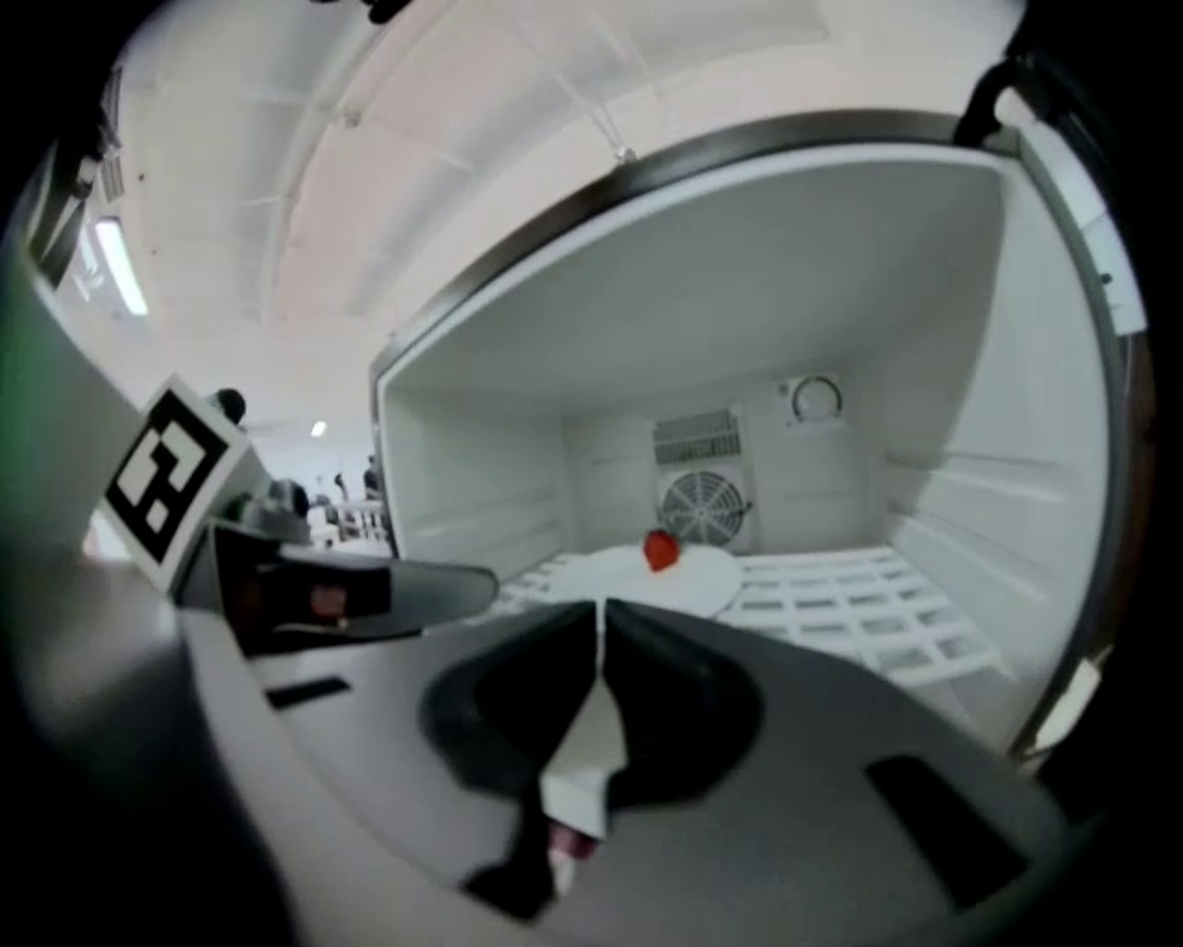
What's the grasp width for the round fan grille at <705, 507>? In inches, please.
roughly 3.1 in
